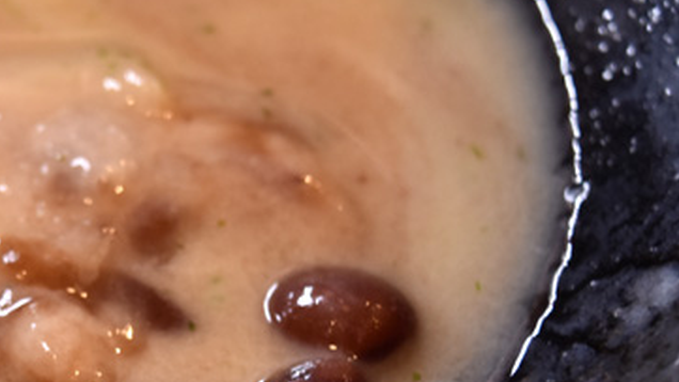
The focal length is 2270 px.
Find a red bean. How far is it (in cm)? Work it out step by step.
Pixel: (343, 311)
Endpoints: (268, 298), (416, 326)
Apparent size = sqrt((416 - 268)^2 + (326 - 298)^2) = 151 px
Actual size ≈ 1.2 cm
Depth = focal length * actual size / apparent size = 2270 * 1.2 / 151 = 18.0 cm
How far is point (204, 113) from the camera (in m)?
0.188
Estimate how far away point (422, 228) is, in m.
0.182
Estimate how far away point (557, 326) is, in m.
0.174
